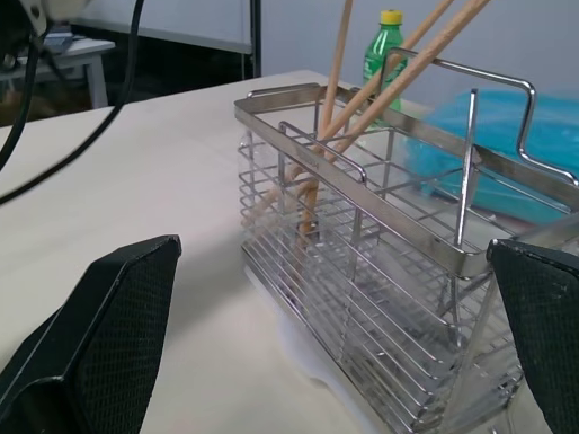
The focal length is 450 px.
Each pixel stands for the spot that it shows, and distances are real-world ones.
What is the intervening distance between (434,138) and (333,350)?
14.0 cm

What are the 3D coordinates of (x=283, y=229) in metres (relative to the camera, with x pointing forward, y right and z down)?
(0.296, -0.004, 0.008)

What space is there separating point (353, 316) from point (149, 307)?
18.8cm

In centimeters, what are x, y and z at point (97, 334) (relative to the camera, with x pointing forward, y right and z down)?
(6.0, -2.7, 1.6)

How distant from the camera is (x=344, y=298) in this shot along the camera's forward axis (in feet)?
0.840

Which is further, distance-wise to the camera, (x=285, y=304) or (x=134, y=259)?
(x=285, y=304)

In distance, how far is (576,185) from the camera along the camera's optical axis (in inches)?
7.68

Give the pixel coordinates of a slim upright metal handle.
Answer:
(465,170)

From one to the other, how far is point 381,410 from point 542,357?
18.1 centimetres

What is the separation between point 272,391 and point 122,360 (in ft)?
0.731

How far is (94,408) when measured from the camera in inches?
2.32

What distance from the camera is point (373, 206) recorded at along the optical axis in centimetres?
18.4

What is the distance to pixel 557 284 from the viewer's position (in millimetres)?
77

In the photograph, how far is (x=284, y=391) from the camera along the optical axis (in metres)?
0.273

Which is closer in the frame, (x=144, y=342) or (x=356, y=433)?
(x=144, y=342)

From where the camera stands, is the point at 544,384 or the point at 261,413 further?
the point at 261,413

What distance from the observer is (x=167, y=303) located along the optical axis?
0.090 meters

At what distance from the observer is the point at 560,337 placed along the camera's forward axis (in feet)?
0.248
